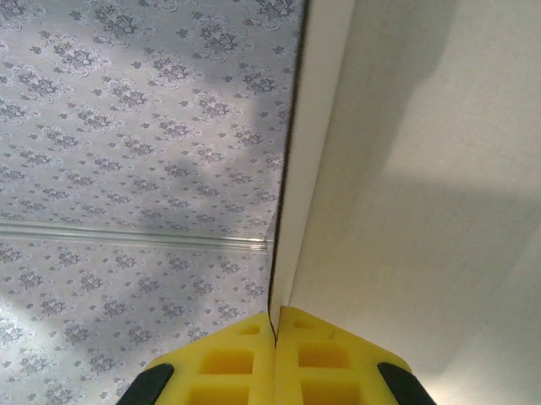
Quick one: depth of the spot at pixel (x=231, y=304)? -> It's 81.3 cm away.
Distance between the spot at pixel (x=183, y=85) and the spot at pixel (x=231, y=304) please -> About 53.2 cm.
How far off is the spot at pixel (x=210, y=79) from whoever took this picture? -> Maybe 49.2 cm.
How much distance lies between the spot at pixel (x=210, y=79) and the spot at pixel (x=117, y=372), point to point? -> The distance is about 62.2 cm.
Compute the depth of the spot at pixel (x=257, y=256) in camera coordinates. -> Somewhere near 89.7 cm.
How far apart are the spot at pixel (x=257, y=256) and the spot at pixel (x=170, y=186) in real space, point to point? -> About 31.9 cm.
Is it the spot at pixel (x=46, y=159) or the spot at pixel (x=183, y=85) that's farther from the camera? -> The spot at pixel (x=46, y=159) is deeper.
